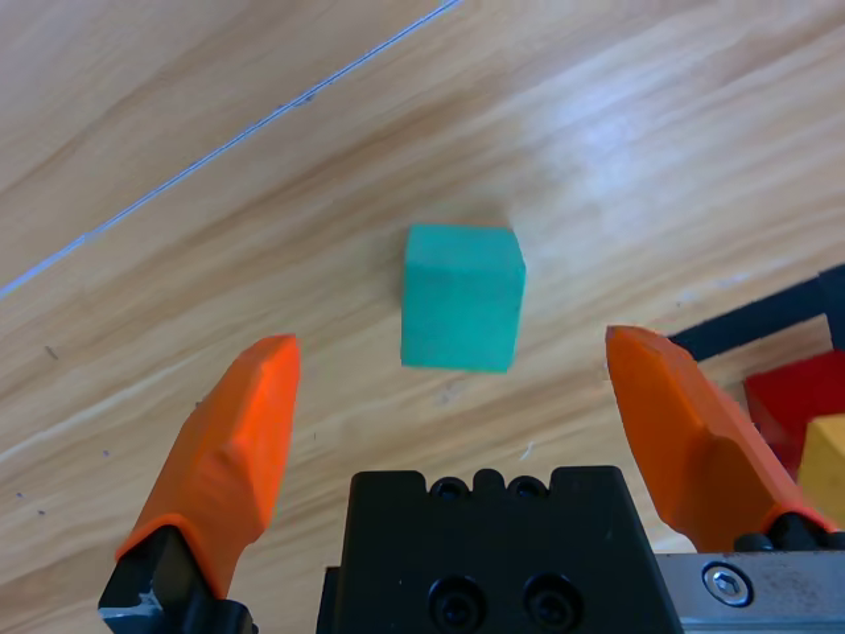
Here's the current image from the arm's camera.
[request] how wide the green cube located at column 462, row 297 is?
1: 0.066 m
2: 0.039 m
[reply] 2
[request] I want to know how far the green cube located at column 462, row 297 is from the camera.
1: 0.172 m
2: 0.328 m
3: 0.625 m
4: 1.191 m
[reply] 1
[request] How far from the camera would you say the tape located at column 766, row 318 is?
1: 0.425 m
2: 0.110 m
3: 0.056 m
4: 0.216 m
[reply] 4
